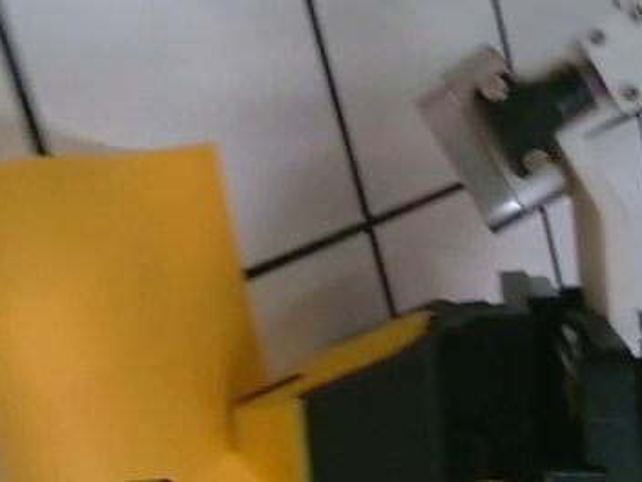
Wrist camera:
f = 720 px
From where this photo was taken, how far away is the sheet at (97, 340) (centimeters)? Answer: It's 17.9 centimeters away.
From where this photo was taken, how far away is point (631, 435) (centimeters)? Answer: It's 13.8 centimeters away.
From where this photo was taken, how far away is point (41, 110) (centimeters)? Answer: It's 17.9 centimeters away.
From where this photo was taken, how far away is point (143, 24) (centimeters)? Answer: It's 19.7 centimeters away.
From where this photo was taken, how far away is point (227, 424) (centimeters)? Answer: It's 20.4 centimeters away.
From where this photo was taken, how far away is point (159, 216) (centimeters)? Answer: It's 19.4 centimeters away.
